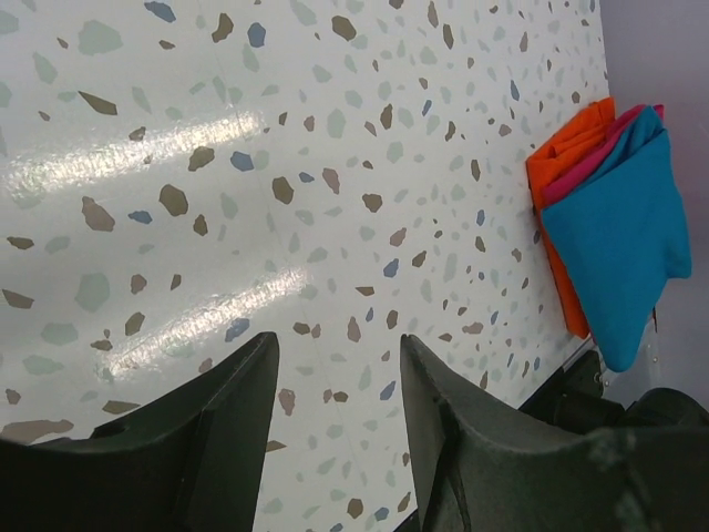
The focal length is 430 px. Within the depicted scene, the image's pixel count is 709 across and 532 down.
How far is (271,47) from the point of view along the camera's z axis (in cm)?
28.0

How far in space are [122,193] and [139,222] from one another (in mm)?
17

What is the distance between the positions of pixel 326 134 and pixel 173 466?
27.6 centimetres

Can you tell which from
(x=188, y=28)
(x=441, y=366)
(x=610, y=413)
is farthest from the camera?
(x=610, y=413)

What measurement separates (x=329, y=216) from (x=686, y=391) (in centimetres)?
70.5

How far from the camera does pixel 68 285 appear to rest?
223 millimetres

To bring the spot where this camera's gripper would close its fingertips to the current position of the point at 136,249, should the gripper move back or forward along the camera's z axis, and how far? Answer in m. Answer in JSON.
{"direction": "forward", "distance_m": 0.093}

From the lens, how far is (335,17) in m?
0.306

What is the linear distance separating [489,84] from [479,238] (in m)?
0.148

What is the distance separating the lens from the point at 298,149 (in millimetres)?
297

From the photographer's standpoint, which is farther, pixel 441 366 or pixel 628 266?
pixel 628 266

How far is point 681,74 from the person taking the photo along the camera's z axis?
526mm

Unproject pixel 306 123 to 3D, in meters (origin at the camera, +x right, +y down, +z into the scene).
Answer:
(-0.038, -0.101, 0.299)

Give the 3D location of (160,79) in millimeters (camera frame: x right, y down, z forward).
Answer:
(-114, -108, 242)

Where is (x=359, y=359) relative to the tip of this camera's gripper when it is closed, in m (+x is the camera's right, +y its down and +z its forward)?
(0.006, 0.047, 0.193)

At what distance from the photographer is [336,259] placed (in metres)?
0.322

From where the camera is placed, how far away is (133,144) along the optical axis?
23.6 centimetres

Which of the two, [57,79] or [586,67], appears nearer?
[57,79]

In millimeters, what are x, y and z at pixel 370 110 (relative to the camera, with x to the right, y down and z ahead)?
(7, -122, 331)

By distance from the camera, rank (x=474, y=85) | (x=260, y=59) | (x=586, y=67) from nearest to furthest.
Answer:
(x=260, y=59), (x=474, y=85), (x=586, y=67)

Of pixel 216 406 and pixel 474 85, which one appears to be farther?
pixel 474 85

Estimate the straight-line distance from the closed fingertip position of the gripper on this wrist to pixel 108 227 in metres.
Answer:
0.161

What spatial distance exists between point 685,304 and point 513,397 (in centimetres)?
36.9

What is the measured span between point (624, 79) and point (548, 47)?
18.2 centimetres

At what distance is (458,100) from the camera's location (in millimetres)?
388

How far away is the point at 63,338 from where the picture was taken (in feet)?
0.733

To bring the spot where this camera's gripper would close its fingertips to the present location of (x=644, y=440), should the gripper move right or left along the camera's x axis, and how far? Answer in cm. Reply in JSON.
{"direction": "right", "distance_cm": 3.0}
